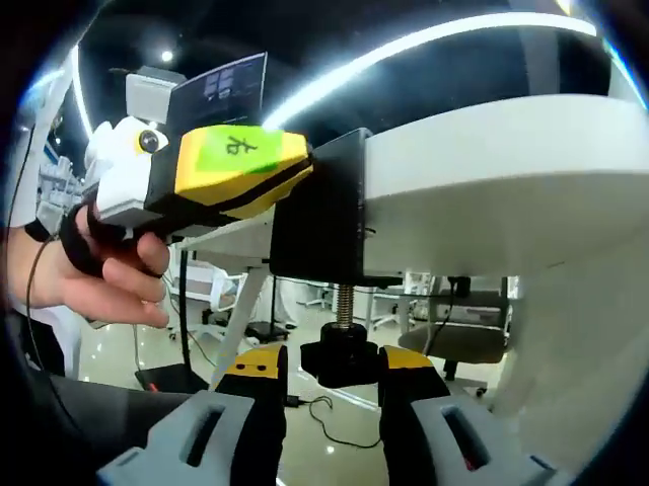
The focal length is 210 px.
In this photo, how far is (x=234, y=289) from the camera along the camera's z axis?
4.648 ft

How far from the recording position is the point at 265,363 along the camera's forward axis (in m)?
0.080

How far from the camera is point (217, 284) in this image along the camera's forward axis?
120.5 cm

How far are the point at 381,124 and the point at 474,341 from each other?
10.313 ft

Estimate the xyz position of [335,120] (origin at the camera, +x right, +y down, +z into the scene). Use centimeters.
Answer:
(-0.5, -191.9, 295.5)

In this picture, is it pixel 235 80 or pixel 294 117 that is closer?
pixel 235 80

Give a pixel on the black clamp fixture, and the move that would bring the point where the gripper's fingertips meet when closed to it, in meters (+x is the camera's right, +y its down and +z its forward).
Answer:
[319, 218], offset (-0.017, -0.064, -0.052)

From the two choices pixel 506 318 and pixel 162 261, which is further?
pixel 506 318

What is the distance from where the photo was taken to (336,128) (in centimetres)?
311.8

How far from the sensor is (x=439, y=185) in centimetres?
5.1

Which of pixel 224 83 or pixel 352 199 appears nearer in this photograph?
pixel 352 199

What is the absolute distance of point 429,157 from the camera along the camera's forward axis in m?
0.053

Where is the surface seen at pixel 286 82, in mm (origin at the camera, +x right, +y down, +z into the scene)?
(-657, -2168, 2222)

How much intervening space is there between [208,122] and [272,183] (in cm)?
100.6

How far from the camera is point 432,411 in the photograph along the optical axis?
0.047 metres

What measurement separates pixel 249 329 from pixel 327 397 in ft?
3.707

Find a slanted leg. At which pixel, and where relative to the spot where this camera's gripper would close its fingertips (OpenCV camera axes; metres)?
(238, 314), offset (-0.320, 0.170, 0.483)

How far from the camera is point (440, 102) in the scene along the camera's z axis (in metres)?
2.185

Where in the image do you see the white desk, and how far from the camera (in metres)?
(507,162), 0.038 metres

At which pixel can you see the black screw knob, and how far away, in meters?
[343,354], 0.088 meters

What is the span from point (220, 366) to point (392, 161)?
790mm
